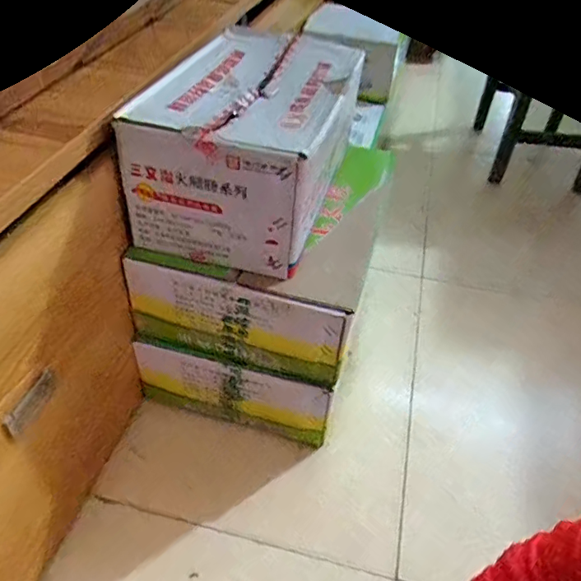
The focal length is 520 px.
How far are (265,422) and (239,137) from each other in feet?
1.374

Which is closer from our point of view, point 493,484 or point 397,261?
point 493,484

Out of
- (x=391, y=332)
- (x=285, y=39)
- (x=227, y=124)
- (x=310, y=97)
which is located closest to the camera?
(x=227, y=124)

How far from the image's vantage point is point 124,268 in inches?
26.05

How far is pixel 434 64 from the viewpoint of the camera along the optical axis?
1.995 m

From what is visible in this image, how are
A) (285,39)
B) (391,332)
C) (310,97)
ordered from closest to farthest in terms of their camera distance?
(310,97) → (285,39) → (391,332)

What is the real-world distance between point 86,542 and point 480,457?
1.855 ft

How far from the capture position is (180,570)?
637 millimetres

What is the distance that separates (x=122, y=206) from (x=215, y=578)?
464 mm

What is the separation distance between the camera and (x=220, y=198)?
570 mm

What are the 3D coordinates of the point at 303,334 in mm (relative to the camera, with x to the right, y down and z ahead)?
(15, 53, 624)

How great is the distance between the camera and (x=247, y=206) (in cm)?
56.8

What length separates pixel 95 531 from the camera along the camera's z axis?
2.207 ft

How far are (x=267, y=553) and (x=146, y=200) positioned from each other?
45.7 centimetres

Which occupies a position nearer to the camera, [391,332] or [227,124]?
[227,124]

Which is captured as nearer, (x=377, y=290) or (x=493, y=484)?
(x=493, y=484)

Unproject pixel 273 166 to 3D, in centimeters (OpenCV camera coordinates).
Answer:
(-1.7, -12.7, 52.9)

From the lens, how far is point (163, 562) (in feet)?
2.110

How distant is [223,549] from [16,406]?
1.038 feet

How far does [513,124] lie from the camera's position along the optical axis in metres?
1.571

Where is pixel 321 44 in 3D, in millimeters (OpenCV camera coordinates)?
(48, -381, 804)

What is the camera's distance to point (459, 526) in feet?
2.419

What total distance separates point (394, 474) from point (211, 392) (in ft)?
0.966
